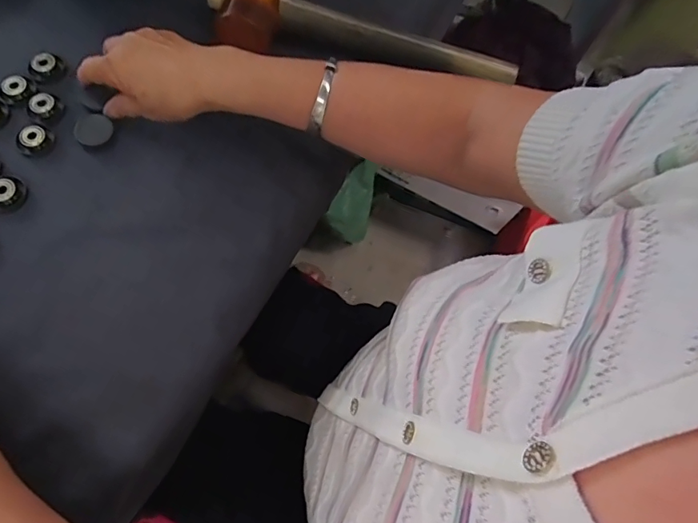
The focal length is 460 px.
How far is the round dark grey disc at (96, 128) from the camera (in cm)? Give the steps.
Edges: (73, 131), (114, 131)
True span: about 3.7 cm
Apparent span = 114 - 73 = 41 px
Distance = focal length * true span / apparent span = 460 * 3.7 / 41 = 41.5 cm
